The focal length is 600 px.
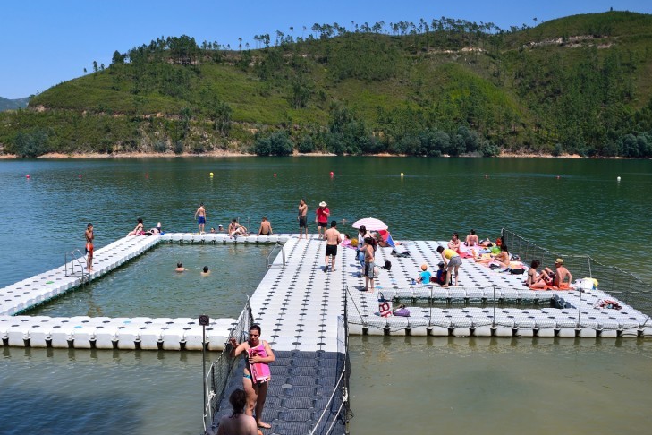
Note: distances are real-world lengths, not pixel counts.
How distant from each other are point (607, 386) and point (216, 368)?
10752 millimetres

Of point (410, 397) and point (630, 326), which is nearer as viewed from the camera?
point (410, 397)

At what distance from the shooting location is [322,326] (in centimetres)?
1919

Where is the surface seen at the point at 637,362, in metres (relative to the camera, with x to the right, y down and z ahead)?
(9.41, 4.38, 18.58)

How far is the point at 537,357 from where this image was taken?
18.9 metres

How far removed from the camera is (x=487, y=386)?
16.6 m

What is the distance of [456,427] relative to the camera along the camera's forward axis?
1406 centimetres

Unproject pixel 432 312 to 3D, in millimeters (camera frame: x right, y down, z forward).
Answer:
(3835, 3450, 21913)

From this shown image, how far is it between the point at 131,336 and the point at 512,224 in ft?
127

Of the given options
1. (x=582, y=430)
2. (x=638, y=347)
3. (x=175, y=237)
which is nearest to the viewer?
(x=582, y=430)

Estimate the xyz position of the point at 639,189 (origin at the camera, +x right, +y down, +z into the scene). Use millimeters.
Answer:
(40327, -3573, 79936)

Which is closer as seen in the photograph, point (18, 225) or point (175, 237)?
point (175, 237)

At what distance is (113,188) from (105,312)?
59.3 m

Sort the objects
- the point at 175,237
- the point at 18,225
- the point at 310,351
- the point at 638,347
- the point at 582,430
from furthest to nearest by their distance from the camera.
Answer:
the point at 18,225 → the point at 175,237 → the point at 638,347 → the point at 310,351 → the point at 582,430

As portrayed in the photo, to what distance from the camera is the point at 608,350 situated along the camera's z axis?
19.5m

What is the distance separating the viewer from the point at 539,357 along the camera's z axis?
18.9 metres

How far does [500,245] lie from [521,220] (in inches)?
915

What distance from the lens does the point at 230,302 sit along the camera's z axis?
24.3 metres

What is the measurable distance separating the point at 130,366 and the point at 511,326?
12363 millimetres

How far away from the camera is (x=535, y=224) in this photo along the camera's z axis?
50.7m

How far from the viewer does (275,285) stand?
24467mm

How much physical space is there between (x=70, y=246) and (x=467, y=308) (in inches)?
1039

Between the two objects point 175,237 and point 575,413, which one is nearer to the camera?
point 575,413
